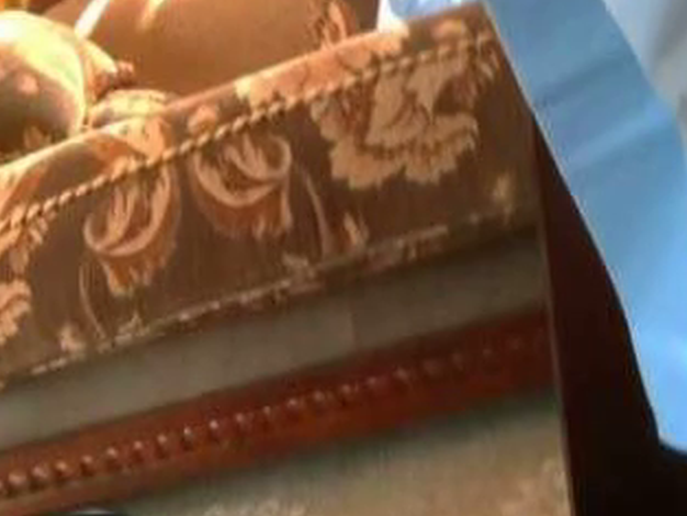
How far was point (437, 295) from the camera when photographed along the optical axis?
3.293ft

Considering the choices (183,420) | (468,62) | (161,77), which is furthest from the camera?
(161,77)

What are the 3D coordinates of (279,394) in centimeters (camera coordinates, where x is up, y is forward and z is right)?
(-14.7, 101.4, -9.4)

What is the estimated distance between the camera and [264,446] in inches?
40.31

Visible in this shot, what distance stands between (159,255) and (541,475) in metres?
0.550

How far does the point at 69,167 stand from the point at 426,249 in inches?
18.95

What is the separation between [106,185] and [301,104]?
267 mm

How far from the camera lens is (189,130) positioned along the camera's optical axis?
924 millimetres

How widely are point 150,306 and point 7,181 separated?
245mm

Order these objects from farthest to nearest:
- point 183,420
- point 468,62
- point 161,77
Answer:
1. point 161,77
2. point 183,420
3. point 468,62

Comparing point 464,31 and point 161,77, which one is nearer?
point 464,31

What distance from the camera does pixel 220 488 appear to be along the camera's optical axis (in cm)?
110.9

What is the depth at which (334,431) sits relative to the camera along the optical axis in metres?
1.016

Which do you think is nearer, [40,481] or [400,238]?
[400,238]

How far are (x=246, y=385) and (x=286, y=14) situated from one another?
932 millimetres

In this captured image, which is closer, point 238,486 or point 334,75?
point 334,75

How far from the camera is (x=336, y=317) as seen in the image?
3.296ft

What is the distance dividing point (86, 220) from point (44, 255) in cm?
6.7

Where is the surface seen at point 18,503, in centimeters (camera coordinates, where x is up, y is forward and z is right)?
(-27.9, 103.3, -49.4)

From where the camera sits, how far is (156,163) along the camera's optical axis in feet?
3.005

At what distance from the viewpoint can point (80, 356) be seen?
0.942 m

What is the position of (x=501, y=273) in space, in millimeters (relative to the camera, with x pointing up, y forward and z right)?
(-17, 998, 214)

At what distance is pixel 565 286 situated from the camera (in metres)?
0.624
